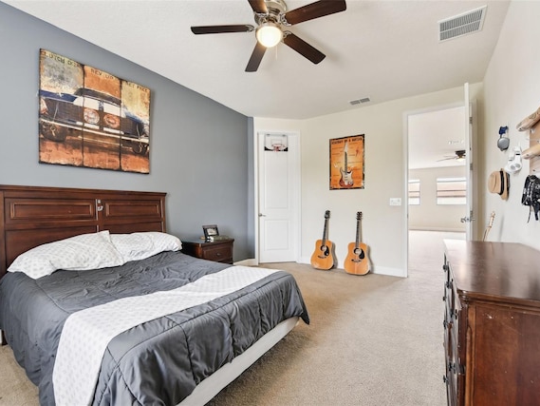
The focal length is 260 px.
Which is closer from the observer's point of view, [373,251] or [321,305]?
[321,305]

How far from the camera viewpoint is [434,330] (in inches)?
88.3

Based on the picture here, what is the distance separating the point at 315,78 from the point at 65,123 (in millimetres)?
2729

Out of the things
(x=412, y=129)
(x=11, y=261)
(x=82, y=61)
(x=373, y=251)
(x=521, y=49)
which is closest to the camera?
(x=521, y=49)

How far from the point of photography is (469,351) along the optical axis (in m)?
0.69

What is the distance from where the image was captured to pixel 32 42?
2.24 m

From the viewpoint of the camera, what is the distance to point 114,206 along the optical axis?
9.07ft

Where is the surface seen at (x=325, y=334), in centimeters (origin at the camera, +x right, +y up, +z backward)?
(47, -112, -221)

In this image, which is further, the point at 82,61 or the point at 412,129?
the point at 412,129

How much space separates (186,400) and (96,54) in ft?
10.3

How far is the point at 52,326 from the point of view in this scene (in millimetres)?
1298

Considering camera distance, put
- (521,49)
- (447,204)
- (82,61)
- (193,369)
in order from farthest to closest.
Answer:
(447,204) → (82,61) → (521,49) → (193,369)

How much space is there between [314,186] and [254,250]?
1563 millimetres

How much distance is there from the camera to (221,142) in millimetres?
4141

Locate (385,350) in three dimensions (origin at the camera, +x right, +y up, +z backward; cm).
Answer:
(88, -112, -196)

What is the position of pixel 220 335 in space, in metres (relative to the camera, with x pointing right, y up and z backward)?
(-0.25, -0.68, -1.34)

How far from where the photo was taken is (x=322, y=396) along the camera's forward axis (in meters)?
1.50

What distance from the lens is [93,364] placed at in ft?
3.47

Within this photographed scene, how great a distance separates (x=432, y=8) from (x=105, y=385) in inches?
124

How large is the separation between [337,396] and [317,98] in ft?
11.7

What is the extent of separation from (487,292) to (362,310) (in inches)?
87.2

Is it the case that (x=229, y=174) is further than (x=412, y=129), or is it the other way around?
(x=412, y=129)

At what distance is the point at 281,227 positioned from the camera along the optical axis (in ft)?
15.7
